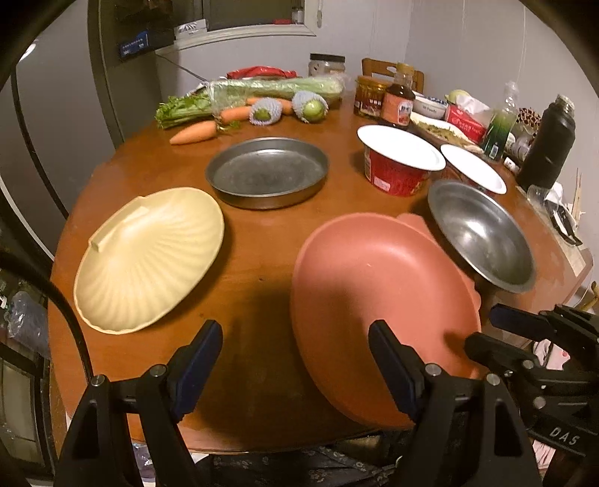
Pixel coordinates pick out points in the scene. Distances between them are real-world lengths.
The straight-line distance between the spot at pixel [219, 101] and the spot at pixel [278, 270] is 39.3 cm.
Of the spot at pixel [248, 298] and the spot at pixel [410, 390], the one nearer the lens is the spot at pixel [410, 390].
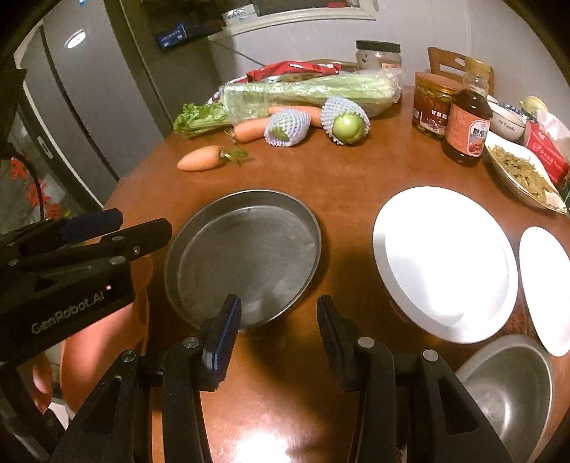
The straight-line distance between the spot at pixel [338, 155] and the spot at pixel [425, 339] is 22.7 cm.
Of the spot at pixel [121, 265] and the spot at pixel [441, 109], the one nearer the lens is the spot at pixel [121, 265].
